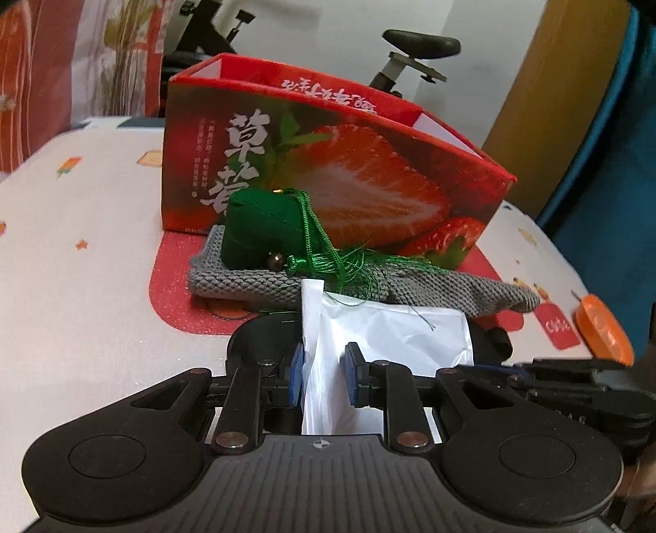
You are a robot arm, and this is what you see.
Of point (396,427) and point (336,17), which is a longer way from the camera?
=> point (336,17)
Guess how far point (87,412) is from the lens. Use centimetres. Just the number.
=> 11.5
I'm wondering how far point (393,240) is from point (65,276). Use centimetres. Just the number.
=> 27.4
Find the depth of point (69,306). Use centimetres. Just the number.
=> 15.0
Is point (393,240) or point (65,276) the nearer one?
=> point (65,276)
Could you estimate how far point (279,179) is from the camera? Use centimetres. Just the number.
=> 21.3
Tell me the distance between point (69,306) and point (396,427). Use centimetres. Just the number.
=> 20.3
How distant is point (336,17) from point (279,179)? Use centimetres. Just the number.
=> 104.9
